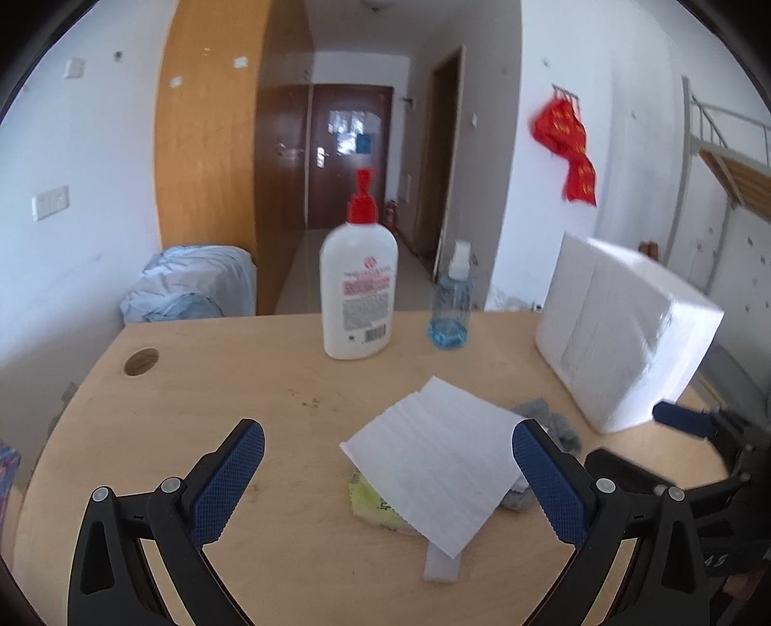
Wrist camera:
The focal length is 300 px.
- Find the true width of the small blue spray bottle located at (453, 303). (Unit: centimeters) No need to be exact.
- 4 centimeters.
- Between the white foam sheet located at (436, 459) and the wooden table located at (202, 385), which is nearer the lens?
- The white foam sheet.
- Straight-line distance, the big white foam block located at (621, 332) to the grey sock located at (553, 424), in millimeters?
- 110 millimeters.
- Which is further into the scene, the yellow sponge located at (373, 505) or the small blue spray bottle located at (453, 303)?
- The small blue spray bottle.
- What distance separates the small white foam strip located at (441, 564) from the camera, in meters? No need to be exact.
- 0.15 meters.
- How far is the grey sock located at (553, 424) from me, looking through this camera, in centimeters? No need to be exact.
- 23 centimeters.
